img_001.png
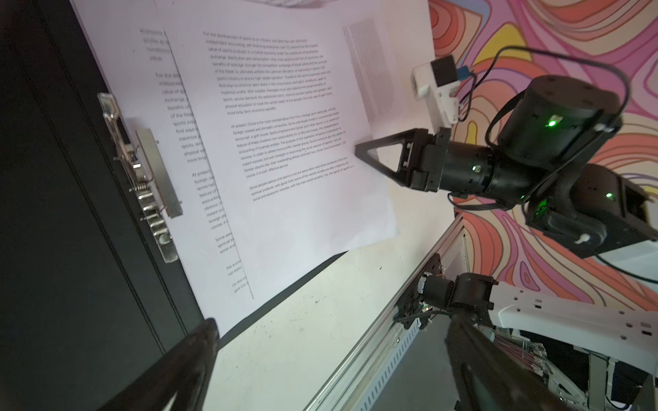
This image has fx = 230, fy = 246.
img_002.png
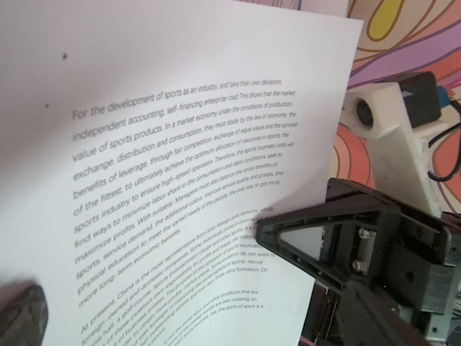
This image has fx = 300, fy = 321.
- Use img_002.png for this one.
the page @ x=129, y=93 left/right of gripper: left
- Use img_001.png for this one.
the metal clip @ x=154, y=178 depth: 7.4in
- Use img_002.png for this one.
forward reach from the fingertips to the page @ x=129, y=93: 1.6in
